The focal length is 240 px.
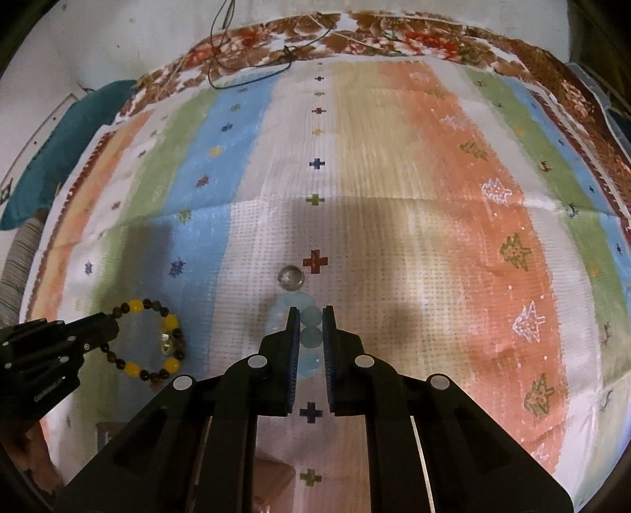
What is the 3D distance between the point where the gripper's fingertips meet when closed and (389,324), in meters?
0.06

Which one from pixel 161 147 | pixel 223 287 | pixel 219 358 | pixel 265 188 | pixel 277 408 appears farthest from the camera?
pixel 161 147

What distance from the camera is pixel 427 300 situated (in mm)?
167

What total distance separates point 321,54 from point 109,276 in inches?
23.38

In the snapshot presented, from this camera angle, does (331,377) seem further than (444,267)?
No

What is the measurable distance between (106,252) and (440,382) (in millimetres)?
377

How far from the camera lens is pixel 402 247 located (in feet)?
0.61

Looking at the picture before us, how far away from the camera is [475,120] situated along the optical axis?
0.844 ft

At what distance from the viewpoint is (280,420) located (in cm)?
14.3

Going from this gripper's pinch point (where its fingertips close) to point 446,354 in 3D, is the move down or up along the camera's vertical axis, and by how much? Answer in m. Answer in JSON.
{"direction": "down", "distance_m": 0.033}

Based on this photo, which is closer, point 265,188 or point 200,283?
point 200,283

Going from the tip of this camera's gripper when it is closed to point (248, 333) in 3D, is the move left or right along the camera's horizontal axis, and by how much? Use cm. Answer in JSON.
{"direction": "left", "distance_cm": 5.2}

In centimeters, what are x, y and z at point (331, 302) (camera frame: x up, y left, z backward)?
(-3.3, -1.3, -17.7)

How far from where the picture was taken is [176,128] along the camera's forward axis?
35.1 cm

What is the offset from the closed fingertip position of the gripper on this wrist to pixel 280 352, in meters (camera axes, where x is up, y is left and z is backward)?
(0.001, 0.014, 0.044)

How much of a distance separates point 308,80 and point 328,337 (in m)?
0.43

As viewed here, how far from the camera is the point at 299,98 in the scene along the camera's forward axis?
31.9cm

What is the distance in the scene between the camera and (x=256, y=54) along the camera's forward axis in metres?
0.46

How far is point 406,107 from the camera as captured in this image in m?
0.28

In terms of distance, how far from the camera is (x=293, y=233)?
0.21 m

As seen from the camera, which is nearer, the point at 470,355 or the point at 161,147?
the point at 470,355

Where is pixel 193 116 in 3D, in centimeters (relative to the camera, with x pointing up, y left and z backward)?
(26.6, 22.8, -35.9)

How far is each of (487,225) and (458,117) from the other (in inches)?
7.70

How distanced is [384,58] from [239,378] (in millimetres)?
591

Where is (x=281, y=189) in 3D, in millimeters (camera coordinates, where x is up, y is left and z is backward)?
(67, 33, -232)

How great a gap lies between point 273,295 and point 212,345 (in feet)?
0.22

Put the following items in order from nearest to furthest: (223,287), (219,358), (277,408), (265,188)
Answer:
(277,408) < (219,358) < (223,287) < (265,188)
